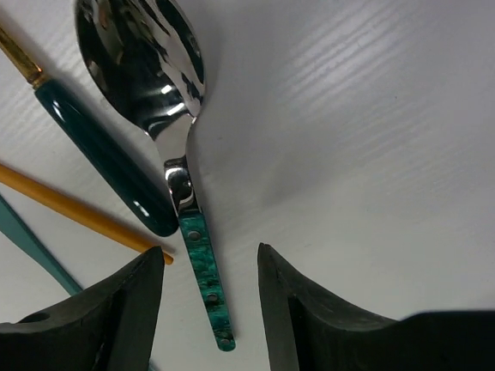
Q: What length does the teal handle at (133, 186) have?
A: ~84 mm.
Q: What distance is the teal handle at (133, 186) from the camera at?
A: ~155 mm.
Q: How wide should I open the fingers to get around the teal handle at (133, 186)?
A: ~14 mm.
